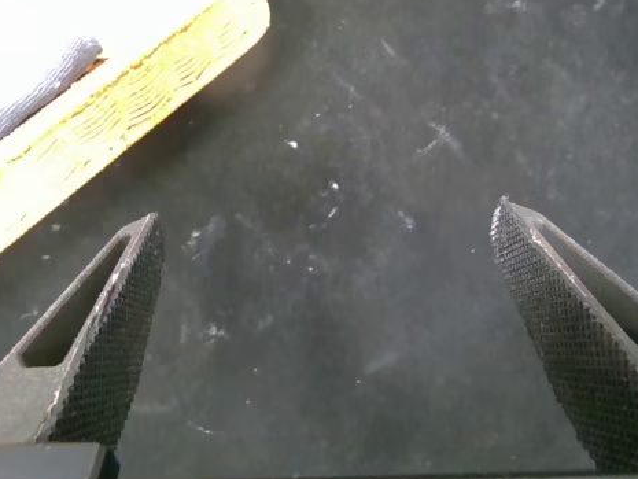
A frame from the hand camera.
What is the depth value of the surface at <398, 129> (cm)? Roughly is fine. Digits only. 28
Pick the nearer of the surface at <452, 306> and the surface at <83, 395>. surface at <83, 395>
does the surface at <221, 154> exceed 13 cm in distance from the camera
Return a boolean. True
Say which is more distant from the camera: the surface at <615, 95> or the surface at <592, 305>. surface at <615, 95>
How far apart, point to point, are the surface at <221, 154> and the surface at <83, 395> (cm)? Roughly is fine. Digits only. 20
